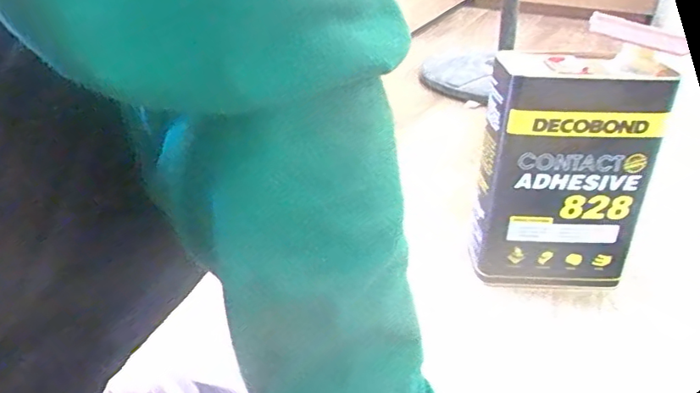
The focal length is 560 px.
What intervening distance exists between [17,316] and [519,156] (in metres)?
0.453

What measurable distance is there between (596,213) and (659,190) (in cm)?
8.1

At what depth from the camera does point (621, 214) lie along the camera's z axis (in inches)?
23.41

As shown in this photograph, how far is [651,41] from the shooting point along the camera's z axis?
540 millimetres

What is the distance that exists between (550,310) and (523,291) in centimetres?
3.4

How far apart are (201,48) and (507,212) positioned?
495 mm

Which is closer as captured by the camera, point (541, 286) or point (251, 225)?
point (251, 225)

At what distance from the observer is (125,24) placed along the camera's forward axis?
150mm

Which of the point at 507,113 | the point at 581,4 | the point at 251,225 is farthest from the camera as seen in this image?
the point at 581,4

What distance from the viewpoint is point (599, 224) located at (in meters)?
0.600

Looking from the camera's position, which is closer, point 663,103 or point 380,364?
point 380,364

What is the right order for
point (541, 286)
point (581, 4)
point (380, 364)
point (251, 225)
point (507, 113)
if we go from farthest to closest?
point (581, 4) → point (541, 286) → point (507, 113) → point (380, 364) → point (251, 225)

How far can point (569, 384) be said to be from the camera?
648 mm

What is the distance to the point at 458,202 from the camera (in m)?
0.674

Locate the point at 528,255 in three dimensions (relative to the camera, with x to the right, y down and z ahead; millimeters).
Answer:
(196, 65, 619)

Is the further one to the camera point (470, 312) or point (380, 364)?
point (470, 312)

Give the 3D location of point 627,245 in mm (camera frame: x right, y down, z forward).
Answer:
(301, 53, 611)

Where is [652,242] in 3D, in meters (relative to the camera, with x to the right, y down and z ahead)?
(0.340, 0.052, 0.634)

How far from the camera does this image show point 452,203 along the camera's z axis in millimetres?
686

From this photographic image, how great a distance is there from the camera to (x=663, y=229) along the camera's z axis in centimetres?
62.9

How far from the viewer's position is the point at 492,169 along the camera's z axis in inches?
23.35

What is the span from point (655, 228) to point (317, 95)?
0.582 metres

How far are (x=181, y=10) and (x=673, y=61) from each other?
534 mm
